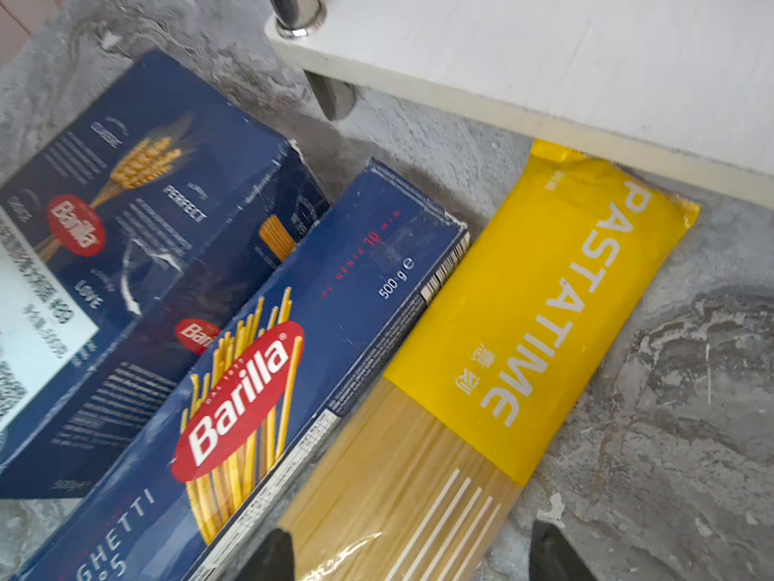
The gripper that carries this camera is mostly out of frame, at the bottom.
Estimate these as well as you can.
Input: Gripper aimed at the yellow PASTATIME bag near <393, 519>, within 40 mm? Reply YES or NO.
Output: NO
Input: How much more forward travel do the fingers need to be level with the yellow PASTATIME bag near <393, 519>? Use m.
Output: Roughly 0.066 m.
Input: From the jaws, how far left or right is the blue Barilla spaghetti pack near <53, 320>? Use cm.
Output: Around 16.3 cm to the left.
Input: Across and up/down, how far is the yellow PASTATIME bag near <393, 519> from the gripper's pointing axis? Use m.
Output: Shift 0.008 m to the left and 0.072 m down.
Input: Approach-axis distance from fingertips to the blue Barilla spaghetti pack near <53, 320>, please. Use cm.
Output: Around 11.1 cm to go.
